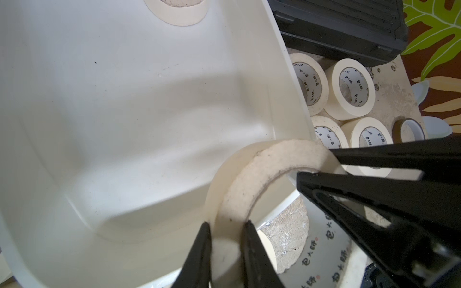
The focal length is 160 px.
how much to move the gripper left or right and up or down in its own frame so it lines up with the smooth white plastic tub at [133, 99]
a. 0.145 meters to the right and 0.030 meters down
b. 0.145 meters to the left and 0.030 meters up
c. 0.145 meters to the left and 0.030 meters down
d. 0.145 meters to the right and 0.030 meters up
b.
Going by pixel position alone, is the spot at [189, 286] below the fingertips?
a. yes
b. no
a.
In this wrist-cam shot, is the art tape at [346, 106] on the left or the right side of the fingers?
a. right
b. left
a.
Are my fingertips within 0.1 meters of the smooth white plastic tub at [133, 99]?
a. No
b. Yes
a.
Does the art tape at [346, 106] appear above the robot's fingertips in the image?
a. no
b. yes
b.
